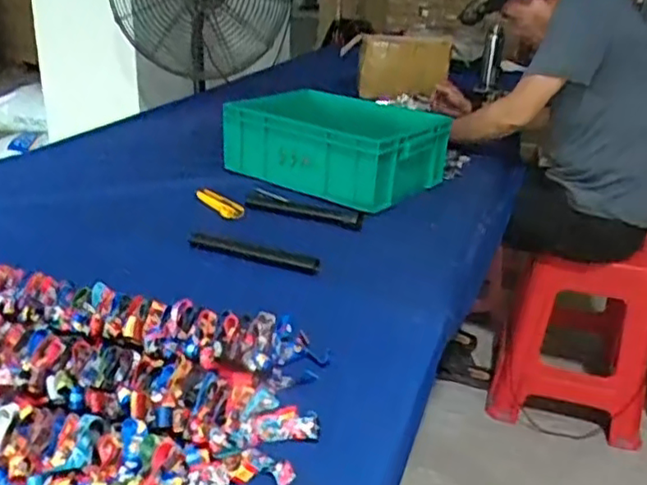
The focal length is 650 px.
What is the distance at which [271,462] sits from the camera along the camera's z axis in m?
0.61

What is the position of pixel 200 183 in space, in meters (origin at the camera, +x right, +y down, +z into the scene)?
(-0.242, -0.117, 1.274)

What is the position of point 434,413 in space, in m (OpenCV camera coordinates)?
(0.305, 0.469, 1.774)

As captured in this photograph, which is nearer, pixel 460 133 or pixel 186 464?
pixel 186 464

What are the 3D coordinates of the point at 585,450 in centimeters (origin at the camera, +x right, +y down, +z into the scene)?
(69.0, 55.1, 170.8)

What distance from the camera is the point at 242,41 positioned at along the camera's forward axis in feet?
6.57

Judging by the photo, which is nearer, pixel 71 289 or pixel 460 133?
pixel 71 289

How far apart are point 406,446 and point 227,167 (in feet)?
2.69

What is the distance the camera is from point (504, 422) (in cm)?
177.2

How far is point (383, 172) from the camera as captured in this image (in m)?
1.19

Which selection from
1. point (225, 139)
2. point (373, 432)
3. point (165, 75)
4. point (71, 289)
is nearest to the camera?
point (373, 432)

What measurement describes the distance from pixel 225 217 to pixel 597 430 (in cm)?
119.1

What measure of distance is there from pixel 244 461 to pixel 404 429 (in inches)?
7.31

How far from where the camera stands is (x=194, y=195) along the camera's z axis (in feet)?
4.06

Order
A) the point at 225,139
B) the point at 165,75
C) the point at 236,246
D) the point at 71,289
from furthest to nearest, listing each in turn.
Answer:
the point at 165,75, the point at 225,139, the point at 236,246, the point at 71,289

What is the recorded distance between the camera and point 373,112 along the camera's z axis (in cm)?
133.4

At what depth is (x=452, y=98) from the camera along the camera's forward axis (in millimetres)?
1757

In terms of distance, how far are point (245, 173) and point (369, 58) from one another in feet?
2.94

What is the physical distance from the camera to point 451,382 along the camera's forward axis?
1.91m

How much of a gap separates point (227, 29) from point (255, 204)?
1.00m

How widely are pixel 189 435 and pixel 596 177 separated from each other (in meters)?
1.18

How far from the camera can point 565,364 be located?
6.868 feet
